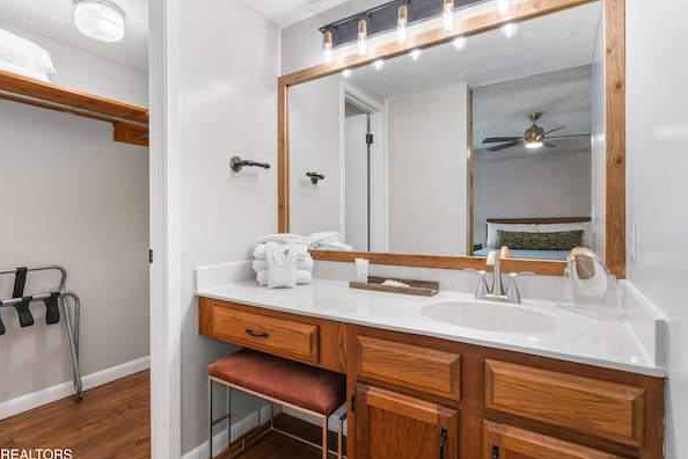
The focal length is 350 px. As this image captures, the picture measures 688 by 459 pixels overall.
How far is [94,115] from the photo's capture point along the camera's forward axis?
2140 millimetres

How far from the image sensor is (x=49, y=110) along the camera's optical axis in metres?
2.10

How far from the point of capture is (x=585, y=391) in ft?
2.74

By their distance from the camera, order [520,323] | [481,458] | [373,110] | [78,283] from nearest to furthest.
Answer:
1. [481,458]
2. [520,323]
3. [373,110]
4. [78,283]

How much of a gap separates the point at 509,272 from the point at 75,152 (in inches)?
104

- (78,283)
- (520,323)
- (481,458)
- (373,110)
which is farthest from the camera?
(78,283)

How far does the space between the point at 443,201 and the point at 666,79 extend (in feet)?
3.03

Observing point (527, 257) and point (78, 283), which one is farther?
point (78, 283)

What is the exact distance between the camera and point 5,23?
1.92 m

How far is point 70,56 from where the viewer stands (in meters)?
2.17

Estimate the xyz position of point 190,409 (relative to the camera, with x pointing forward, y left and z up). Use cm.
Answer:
(155, 70, -81)

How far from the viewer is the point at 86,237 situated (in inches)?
90.3

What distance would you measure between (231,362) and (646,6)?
5.91ft

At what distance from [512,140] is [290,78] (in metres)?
1.26

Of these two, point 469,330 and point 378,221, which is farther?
point 378,221

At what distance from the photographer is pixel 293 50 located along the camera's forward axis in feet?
6.58

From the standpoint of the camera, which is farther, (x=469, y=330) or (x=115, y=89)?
(x=115, y=89)

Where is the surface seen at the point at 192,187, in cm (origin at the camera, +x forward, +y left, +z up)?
(155, 68, 19)

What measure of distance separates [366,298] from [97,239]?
6.60ft

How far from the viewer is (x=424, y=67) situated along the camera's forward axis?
163 centimetres

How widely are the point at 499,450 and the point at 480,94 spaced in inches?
52.4

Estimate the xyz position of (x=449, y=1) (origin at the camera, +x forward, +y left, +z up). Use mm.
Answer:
(1451, -441, 950)

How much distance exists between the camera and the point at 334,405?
48.2 inches
